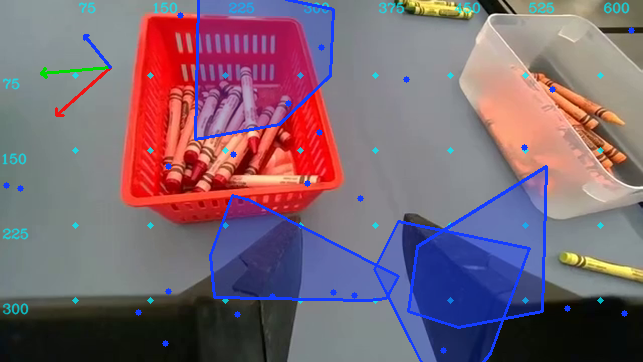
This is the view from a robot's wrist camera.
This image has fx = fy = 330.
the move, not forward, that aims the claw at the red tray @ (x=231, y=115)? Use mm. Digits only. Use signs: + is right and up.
[-76, 17]
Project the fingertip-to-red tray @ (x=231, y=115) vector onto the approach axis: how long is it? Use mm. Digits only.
143
